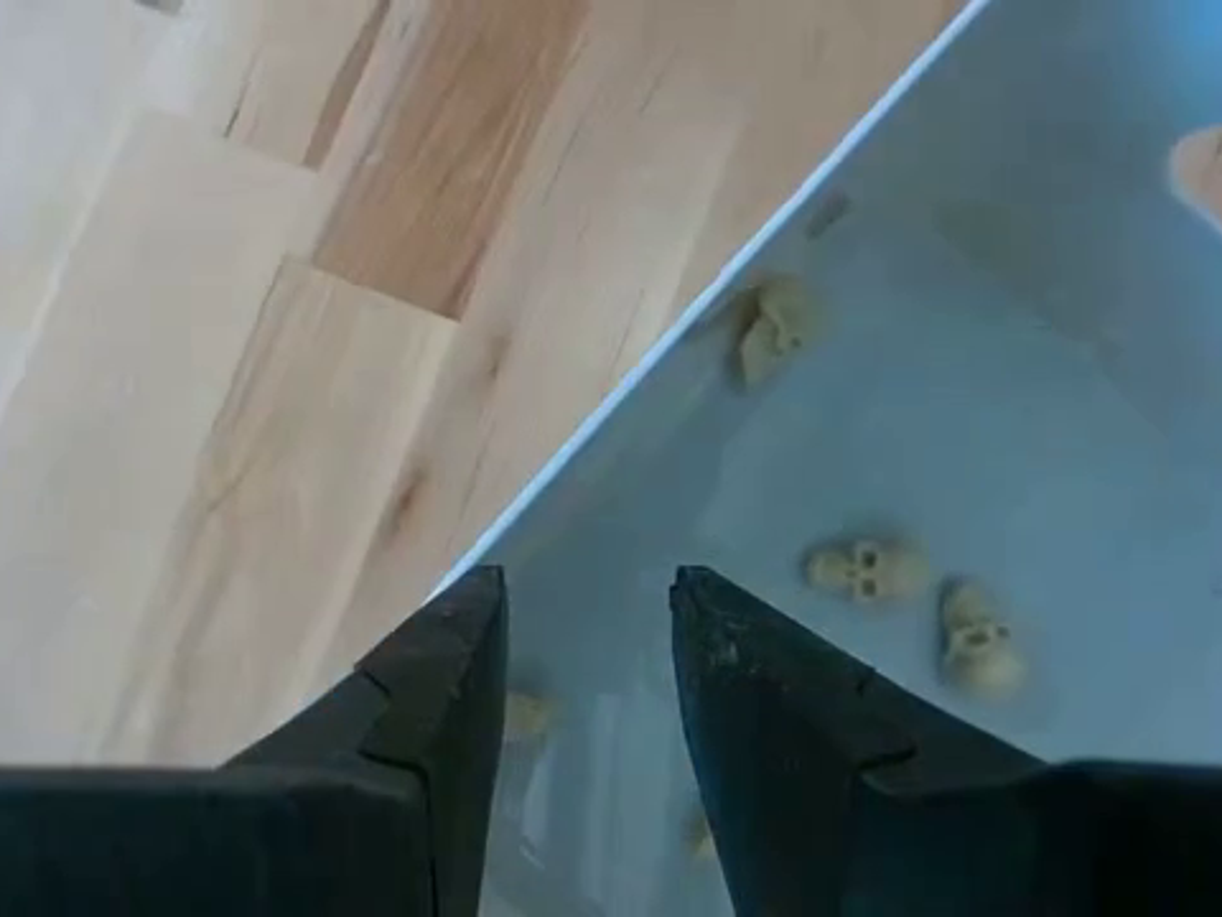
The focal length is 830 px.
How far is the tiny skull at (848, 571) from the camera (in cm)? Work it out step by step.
Physical size ≈ 2.8 cm
Opposite edges: (805, 571), (927, 571)
Size in pixels = 927 − 805 = 122 px
Distance from the camera = focal length × physical size ÷ size in pixels = 830 × 2.8 ÷ 122 = 19.0 cm
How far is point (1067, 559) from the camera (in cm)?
18.5
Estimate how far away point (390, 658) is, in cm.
7.6
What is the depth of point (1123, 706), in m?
0.18
